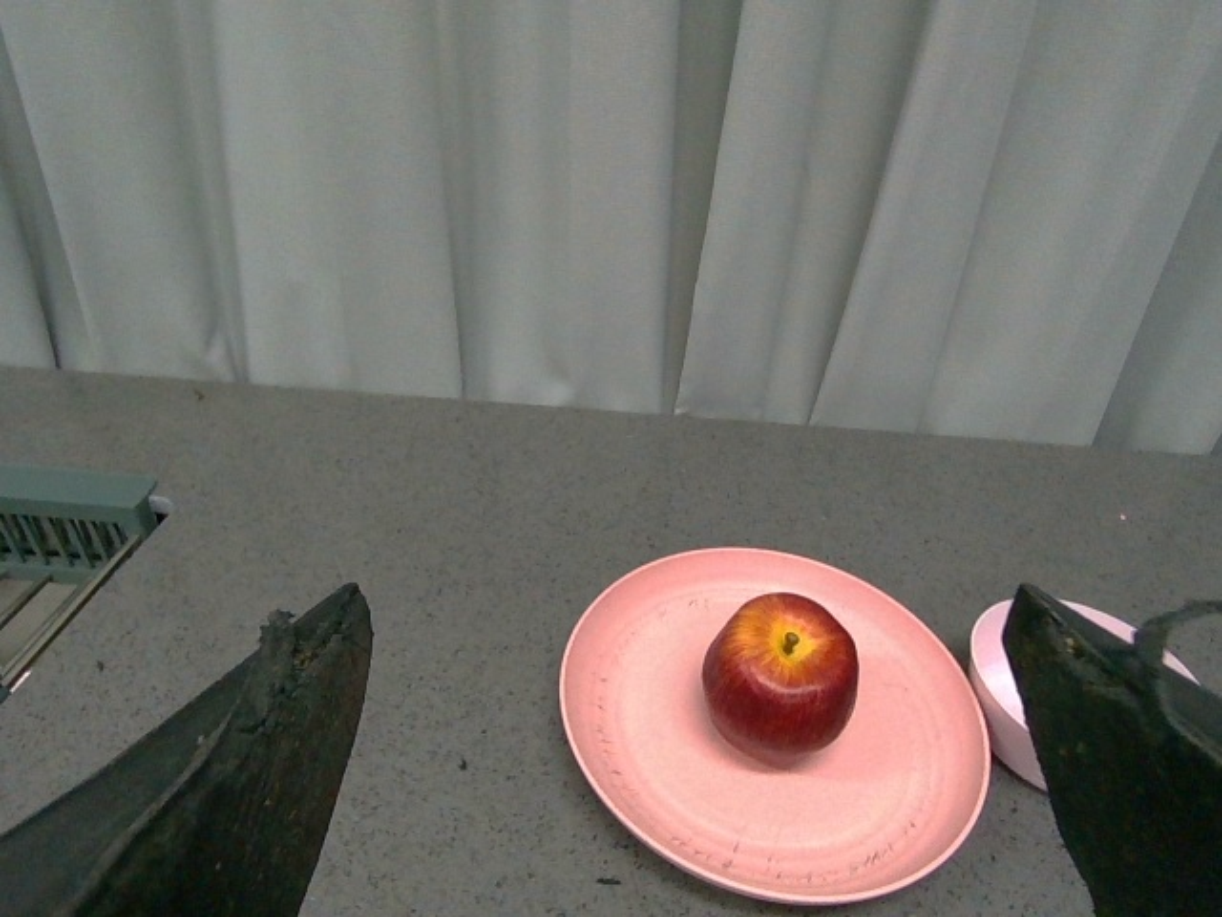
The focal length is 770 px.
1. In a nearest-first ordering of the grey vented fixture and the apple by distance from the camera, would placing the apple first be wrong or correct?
correct
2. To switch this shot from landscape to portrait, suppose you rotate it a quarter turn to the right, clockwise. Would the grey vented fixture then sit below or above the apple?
above
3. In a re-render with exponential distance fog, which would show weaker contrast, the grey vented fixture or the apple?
the grey vented fixture
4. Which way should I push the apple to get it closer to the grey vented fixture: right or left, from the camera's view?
left
